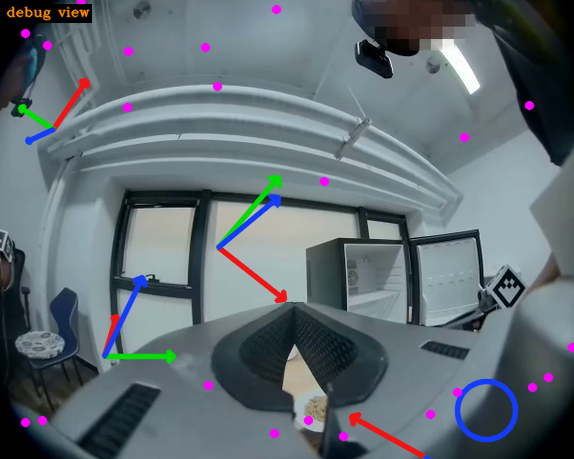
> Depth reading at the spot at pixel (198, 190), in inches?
47 inches
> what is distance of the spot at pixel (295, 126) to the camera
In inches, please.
34 inches
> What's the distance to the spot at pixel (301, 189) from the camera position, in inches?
50 inches
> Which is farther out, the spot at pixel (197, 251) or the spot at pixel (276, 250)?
The spot at pixel (276, 250)
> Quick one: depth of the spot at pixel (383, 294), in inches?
22 inches
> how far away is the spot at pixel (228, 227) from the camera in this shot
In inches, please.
49 inches
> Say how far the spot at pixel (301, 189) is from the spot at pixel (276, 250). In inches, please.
23 inches
